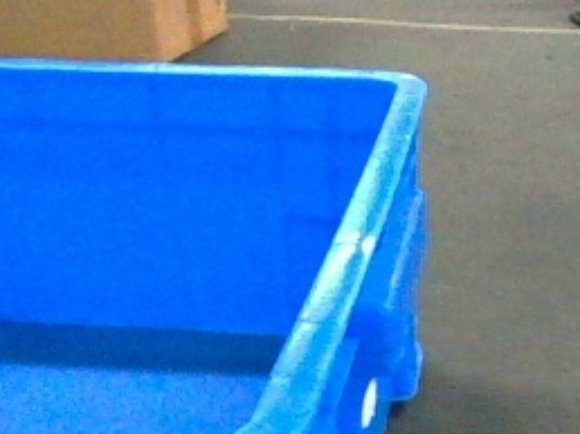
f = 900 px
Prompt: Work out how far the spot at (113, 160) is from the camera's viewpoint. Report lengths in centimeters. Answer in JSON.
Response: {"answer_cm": 52.5}

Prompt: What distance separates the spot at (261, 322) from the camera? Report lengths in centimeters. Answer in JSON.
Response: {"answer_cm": 54.7}

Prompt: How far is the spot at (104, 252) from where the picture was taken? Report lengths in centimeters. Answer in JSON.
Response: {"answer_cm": 55.1}

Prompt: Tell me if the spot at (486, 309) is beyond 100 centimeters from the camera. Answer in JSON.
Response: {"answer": false}

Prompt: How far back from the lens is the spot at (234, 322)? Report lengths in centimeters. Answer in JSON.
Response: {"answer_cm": 55.1}

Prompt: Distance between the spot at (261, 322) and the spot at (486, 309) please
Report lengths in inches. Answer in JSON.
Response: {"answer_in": 6.4}

